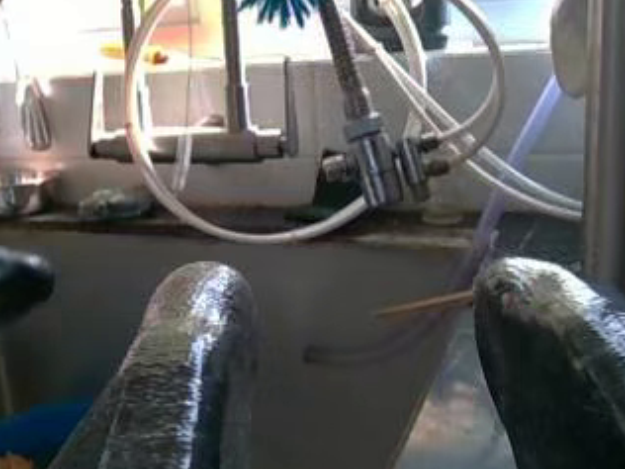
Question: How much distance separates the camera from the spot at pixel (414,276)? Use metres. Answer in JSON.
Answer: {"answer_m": 0.586}

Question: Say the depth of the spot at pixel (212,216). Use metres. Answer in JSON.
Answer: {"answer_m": 0.660}

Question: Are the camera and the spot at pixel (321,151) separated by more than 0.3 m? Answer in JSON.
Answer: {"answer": true}

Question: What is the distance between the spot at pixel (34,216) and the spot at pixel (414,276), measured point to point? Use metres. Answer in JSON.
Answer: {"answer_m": 0.358}

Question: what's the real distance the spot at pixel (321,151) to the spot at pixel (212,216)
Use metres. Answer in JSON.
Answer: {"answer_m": 0.106}

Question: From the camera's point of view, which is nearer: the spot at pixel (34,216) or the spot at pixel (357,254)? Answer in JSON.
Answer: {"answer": "spot at pixel (357,254)"}

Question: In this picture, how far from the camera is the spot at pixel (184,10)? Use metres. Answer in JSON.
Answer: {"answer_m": 0.649}

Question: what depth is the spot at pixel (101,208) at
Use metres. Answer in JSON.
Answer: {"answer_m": 0.675}

